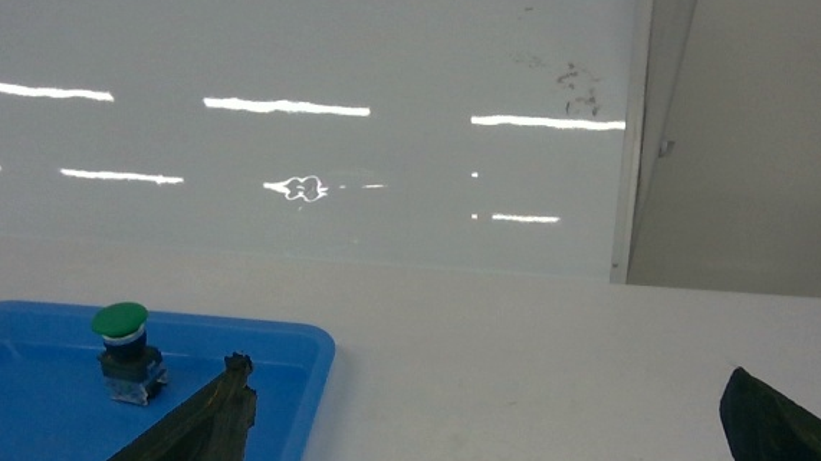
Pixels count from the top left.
<question>To get the green button to the horizontal middle of the wrist-camera image, which way does it need to be moved sideways?</question>
<answer>right</answer>
<question>If the camera stays put, does the shallow blue tray @ (28, 457) need to go right or left to end up horizontally centred?</question>
<answer>right</answer>
<question>In the camera frame, which vertical direction should the end effector take to avoid the shallow blue tray @ (28, 457): down or up?</question>
<answer>up</answer>
<question>Using the shallow blue tray @ (28, 457) as the origin, is the green button up or down along the image's vertical axis?</question>
<answer>up</answer>
<question>If the gripper were moved 10 cm forward, would its fingertips pass beyond the green button? Return a boolean.</question>
<answer>False</answer>
